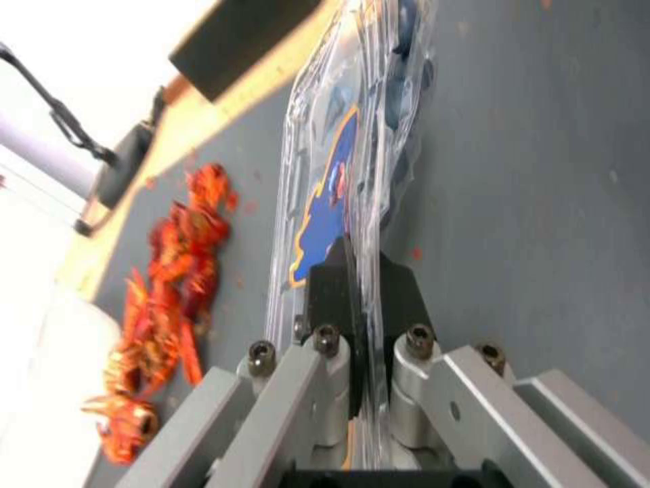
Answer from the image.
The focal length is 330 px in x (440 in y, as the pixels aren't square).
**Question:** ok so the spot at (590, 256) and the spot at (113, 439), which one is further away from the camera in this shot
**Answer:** the spot at (113, 439)

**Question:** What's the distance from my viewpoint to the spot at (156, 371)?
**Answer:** 296 mm

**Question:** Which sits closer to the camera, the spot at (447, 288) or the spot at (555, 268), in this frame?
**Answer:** the spot at (555, 268)

